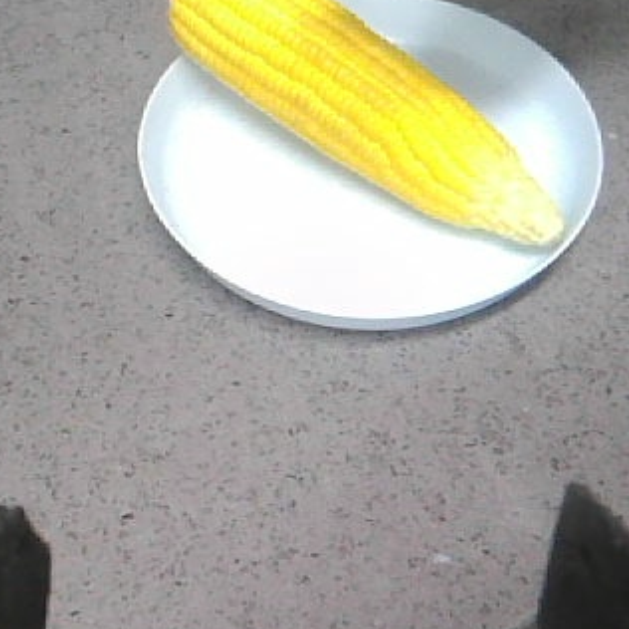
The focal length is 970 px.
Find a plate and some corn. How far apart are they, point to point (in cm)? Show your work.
Plate: pixel (297, 231), depth ≈ 38.1 cm
Corn: pixel (251, 22), depth ≈ 37.4 cm
Offset across the image ≈ 8.1 cm
Depth offset = 38.1 − 37.4 = 0.7 cm
Total distance = √(offset across the image² + depth offset²) = √(8.1² + 0.7²) = 8.1 cm
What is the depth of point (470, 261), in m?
0.37
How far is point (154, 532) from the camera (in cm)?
31.4
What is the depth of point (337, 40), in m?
0.37
